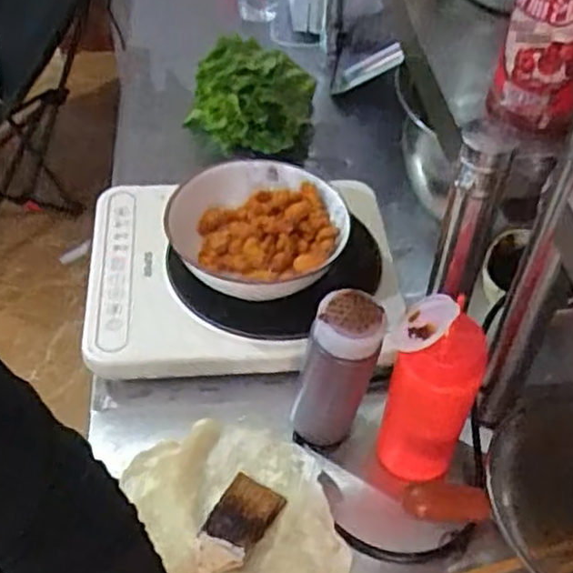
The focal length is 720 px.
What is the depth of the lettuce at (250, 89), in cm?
94.1
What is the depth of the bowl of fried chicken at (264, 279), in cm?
71.8
